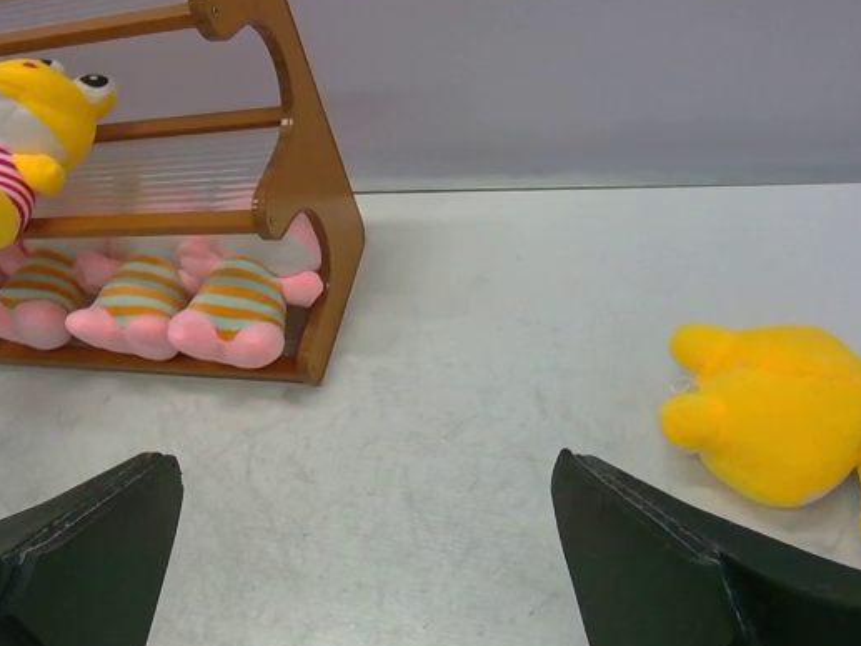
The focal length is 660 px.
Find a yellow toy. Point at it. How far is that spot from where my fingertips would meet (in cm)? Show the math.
Where the fingertips would meet: pixel (353, 458), depth ~ 14.9 cm
Yellow toy: pixel (786, 412), depth ~ 38.5 cm
Ahead = object depth - fingertip depth = 38.5 - 14.9 = 23.6 cm
Right of the fingertips ~ 25.2 cm
Down from the fingertips ~ 0.3 cm
Distance = sqrt(ahead**2 + right**2 + down**2) = sqrt(23.6**2 + 25.2**2 + 0.3**2) = 34.5 cm
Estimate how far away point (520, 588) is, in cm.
43.8
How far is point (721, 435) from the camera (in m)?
0.402
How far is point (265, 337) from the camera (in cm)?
52.6
